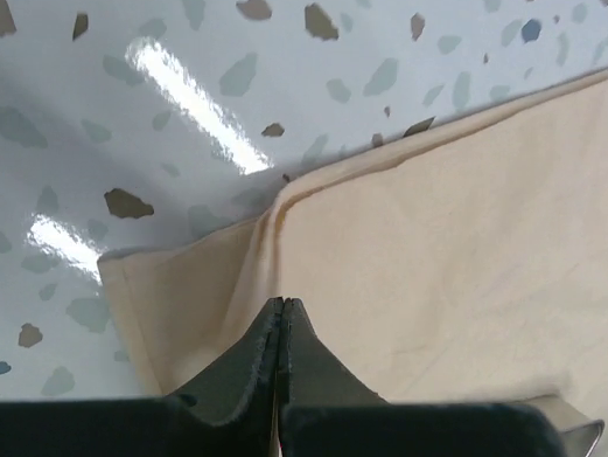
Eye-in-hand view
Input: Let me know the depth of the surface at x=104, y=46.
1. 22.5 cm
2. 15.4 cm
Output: 2
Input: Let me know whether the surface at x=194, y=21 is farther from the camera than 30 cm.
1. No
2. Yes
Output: 1
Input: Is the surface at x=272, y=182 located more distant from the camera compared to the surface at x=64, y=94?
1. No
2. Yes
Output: 2
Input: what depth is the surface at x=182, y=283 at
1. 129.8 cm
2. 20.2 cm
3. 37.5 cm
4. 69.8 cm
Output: 2
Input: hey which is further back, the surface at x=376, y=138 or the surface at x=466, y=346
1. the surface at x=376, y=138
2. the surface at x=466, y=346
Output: 2
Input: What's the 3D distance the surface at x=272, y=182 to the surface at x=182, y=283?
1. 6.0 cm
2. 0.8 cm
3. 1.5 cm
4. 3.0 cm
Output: 1
